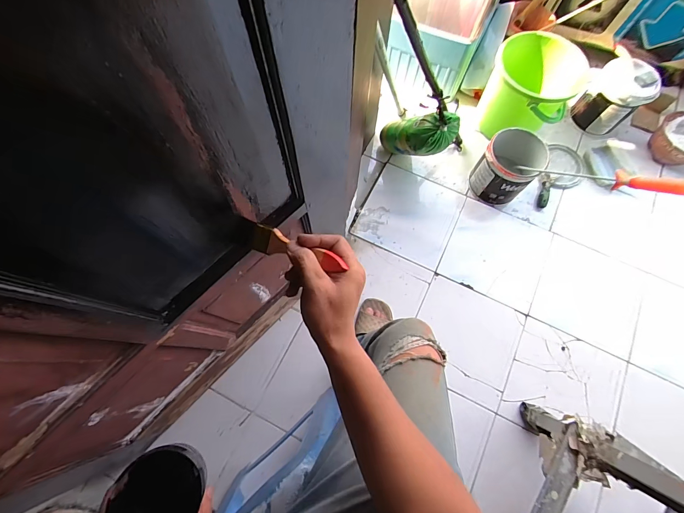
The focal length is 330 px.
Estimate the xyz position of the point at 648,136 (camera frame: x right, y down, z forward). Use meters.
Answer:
(1.173, -0.461, 1.248)

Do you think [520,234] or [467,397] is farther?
[520,234]

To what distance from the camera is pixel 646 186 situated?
2.285 ft

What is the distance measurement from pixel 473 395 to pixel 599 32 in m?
1.52

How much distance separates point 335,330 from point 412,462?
139mm

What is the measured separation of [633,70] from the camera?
1.15 m

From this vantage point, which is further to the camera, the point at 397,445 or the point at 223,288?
the point at 223,288

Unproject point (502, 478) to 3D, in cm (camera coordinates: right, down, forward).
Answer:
(40.4, 55.7, 81.8)

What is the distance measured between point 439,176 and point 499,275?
420 millimetres

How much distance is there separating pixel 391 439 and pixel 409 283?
72.3cm

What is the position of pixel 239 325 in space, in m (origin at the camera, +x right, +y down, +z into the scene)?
(-0.237, 0.158, 0.750)

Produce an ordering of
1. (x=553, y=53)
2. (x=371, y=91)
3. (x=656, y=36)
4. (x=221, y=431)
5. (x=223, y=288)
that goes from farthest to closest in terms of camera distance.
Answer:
1. (x=656, y=36)
2. (x=553, y=53)
3. (x=371, y=91)
4. (x=221, y=431)
5. (x=223, y=288)

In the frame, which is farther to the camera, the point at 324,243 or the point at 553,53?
the point at 553,53

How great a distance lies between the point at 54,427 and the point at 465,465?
0.88 m

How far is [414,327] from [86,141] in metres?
0.56

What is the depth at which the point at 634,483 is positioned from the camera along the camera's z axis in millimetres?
569

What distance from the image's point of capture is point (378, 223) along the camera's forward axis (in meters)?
1.07

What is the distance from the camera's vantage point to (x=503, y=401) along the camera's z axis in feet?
2.96

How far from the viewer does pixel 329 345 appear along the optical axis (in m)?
0.32

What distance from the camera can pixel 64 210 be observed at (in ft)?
1.59

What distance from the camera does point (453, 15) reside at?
109.0 cm

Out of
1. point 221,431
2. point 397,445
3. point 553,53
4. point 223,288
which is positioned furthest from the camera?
point 553,53

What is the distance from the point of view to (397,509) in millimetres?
300
